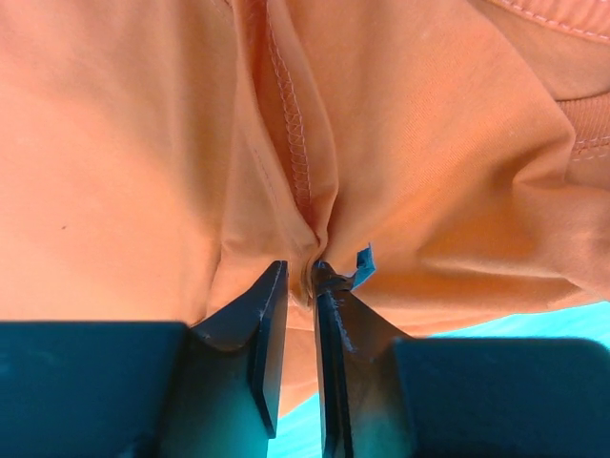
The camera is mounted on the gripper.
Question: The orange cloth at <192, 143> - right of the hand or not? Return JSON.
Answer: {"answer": false}

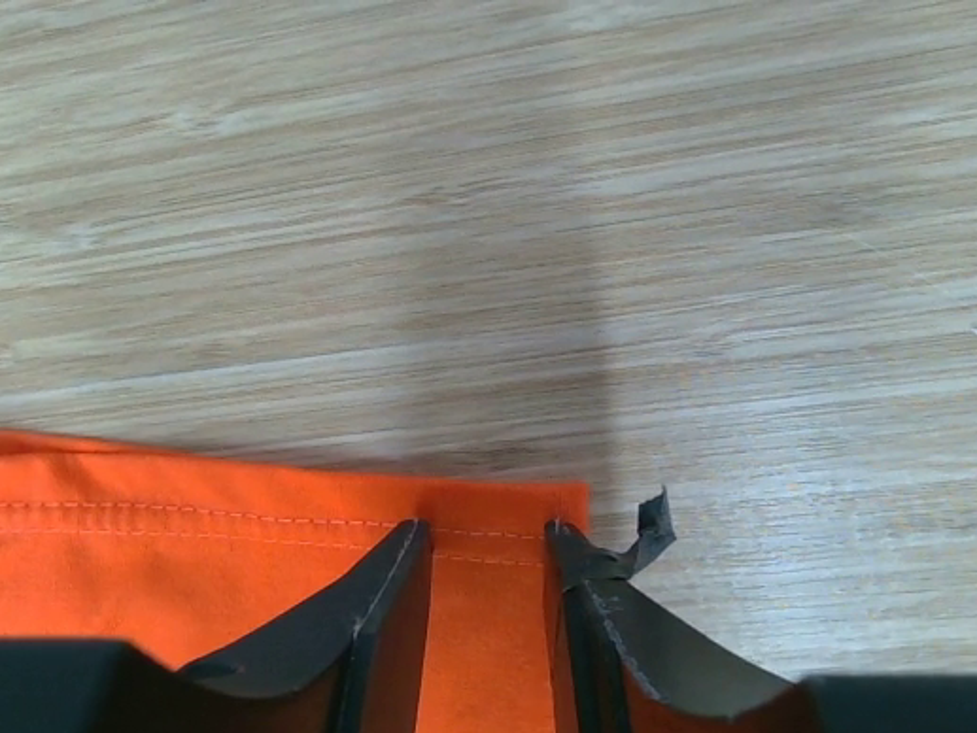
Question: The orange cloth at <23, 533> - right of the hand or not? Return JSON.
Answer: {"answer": false}

